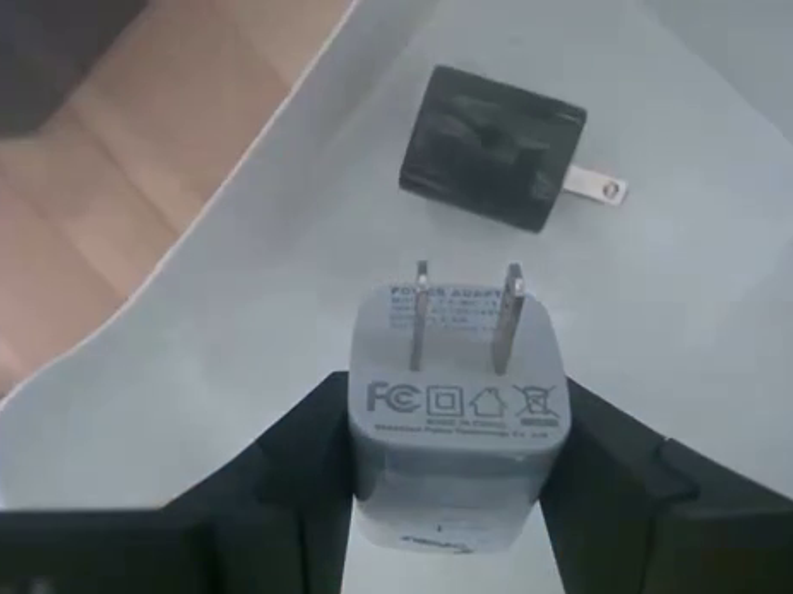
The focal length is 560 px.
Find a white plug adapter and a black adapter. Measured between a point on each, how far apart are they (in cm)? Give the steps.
White plug adapter: at (451, 403), depth ≈ 7.6 cm
Black adapter: at (495, 151), depth ≈ 14.4 cm
Difference across the image ≈ 5.8 cm
Depth difference = 14.4 - 7.6 = 6.8 cm
Total distance = √(difference across the image² + depth difference²) = √(5.8² + 6.8²) = 8.9 cm
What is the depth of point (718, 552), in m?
0.05
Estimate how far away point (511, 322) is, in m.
0.08
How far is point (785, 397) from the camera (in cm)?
17.2
